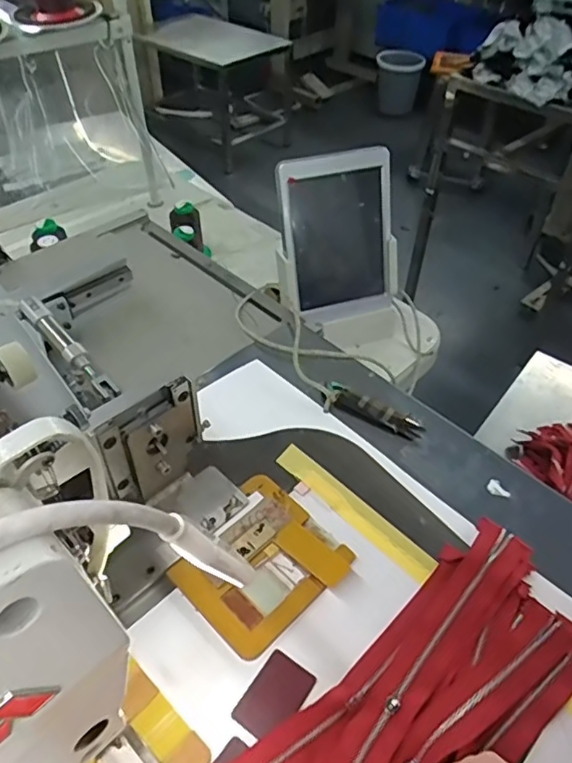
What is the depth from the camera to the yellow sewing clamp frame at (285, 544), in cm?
44.3
